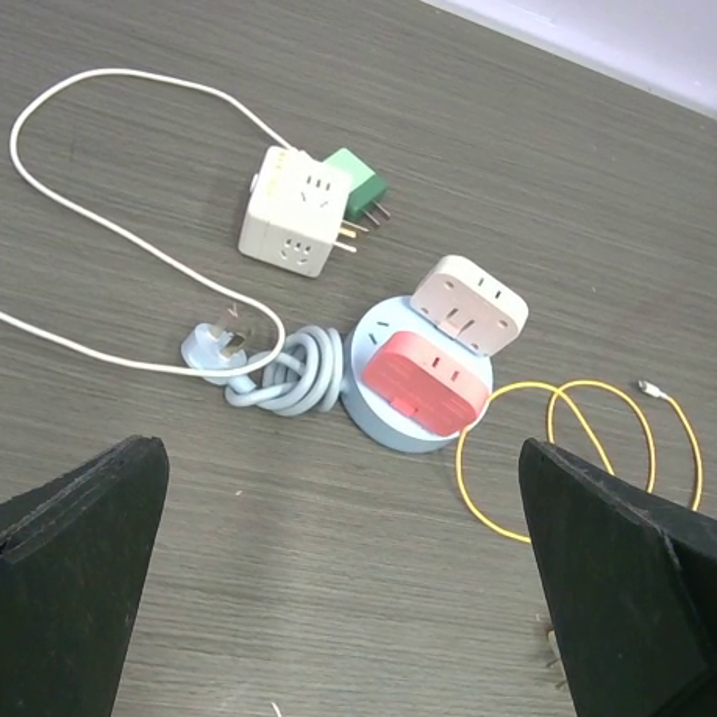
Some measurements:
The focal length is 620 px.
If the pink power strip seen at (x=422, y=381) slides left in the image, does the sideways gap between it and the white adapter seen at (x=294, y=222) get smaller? yes
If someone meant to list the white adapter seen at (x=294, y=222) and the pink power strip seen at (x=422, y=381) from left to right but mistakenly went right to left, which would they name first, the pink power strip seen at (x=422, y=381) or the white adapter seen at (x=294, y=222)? the pink power strip
